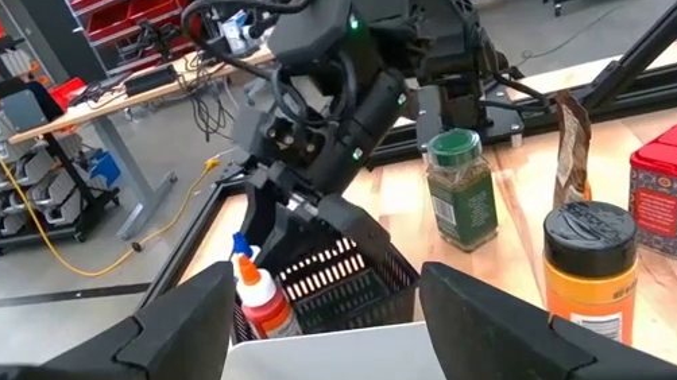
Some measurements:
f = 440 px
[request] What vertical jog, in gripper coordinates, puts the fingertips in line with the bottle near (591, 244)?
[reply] 4 cm down
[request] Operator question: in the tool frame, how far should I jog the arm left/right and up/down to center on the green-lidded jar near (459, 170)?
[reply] 13 cm to the right, then 4 cm down
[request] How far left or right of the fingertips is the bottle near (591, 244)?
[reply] 15 cm to the right
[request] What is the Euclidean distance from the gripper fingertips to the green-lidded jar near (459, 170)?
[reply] 30 cm
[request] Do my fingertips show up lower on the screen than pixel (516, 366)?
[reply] no
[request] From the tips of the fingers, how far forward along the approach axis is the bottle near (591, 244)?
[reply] 11 cm
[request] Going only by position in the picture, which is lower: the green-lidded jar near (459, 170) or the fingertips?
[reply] the fingertips
